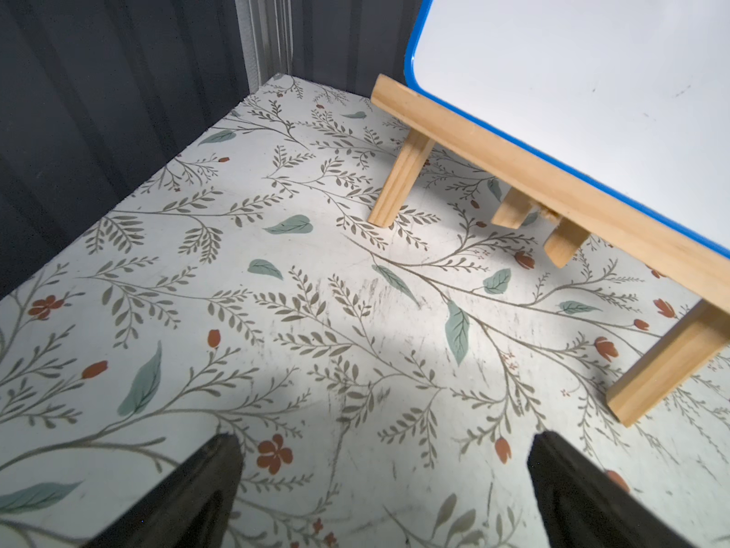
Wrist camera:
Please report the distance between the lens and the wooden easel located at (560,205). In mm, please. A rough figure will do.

139

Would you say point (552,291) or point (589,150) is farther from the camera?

point (552,291)

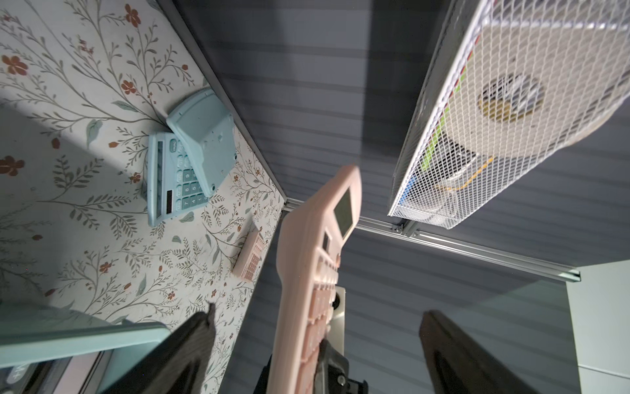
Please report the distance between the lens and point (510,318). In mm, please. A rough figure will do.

639

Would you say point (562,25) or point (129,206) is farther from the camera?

point (129,206)

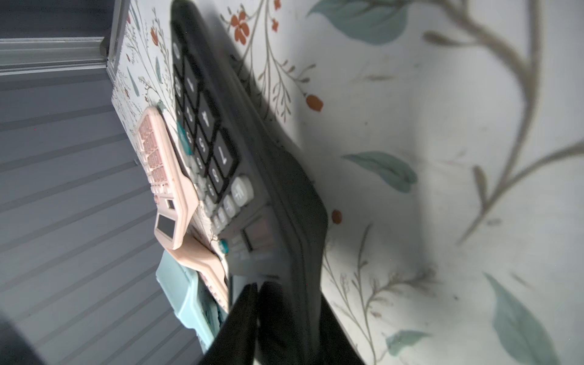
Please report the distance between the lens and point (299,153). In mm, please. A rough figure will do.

99

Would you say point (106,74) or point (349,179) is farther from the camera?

point (106,74)

